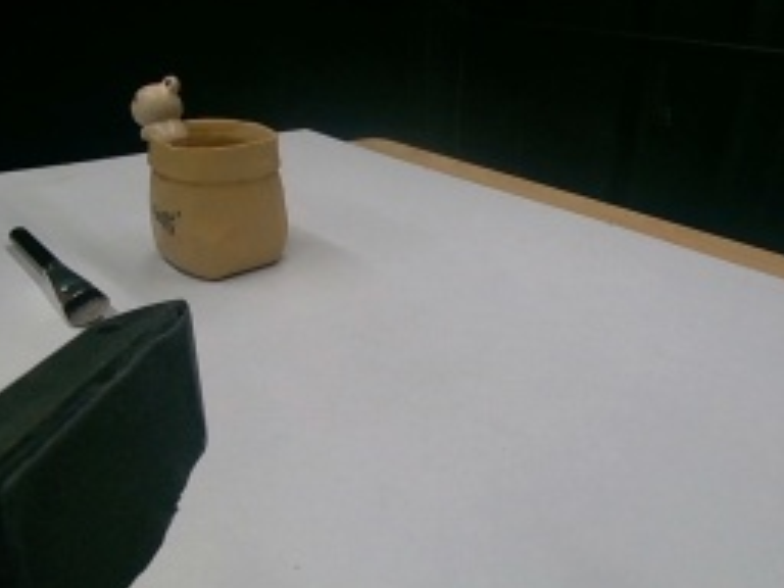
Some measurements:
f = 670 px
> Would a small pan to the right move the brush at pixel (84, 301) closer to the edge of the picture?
yes
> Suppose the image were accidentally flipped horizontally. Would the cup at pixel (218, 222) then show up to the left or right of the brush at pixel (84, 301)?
left
